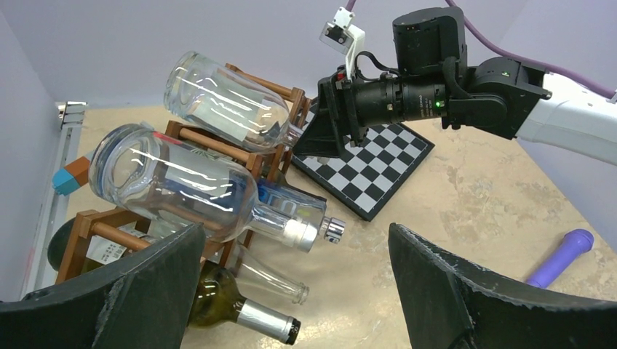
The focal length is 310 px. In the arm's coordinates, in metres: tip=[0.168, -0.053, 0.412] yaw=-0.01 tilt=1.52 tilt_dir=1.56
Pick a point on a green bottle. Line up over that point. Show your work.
Green bottle: at (221, 305)
Going straight down, the gripper lands: below the picture
Offset right in the picture: about -0.053 m
Offset up in the picture: about 0.029 m
Picture right, in the arm's axes = (cos(yaw), sin(yaw)) = (cos(-0.01), sin(-0.01)) = (1.000, -0.010)
Picture up, in the arm's axes = (-sin(yaw), cos(yaw)) = (0.010, 1.000)
Move = offset right * picture right + offset up * picture up = -0.053 * (1.000, -0.010) + 0.029 * (0.010, 1.000) = (-0.053, 0.030) m
Target = tip + move = (0.168, -0.053) + (-0.053, 0.030) = (0.115, -0.023) m
Distance to move = sqrt((-0.053)^2 + 0.030^2) = 0.061 m
Lined up before moving (within 0.02 m)? 0.061 >= 0.02, so no
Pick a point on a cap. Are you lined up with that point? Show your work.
Cap: at (335, 225)
Going straight down, the gripper lands: below the picture
Offset right in the picture: about 0.081 m
Offset up in the picture: about 0.149 m
Picture right, in the arm's axes = (cos(yaw), sin(yaw)) = (cos(-0.01), sin(-0.01)) = (1.000, -0.010)
Picture up, in the arm's axes = (-sin(yaw), cos(yaw)) = (0.010, 1.000)
Move = offset right * picture right + offset up * picture up = 0.081 * (1.000, -0.010) + 0.149 * (0.010, 1.000) = (0.082, 0.148) m
Target = tip + move = (0.168, -0.053) + (0.082, 0.148) = (0.250, 0.095) m
Distance to move = sqrt(0.082^2 + 0.148^2) = 0.169 m
Lined up (within 0.02 m)? 0.169 >= 0.02, so no
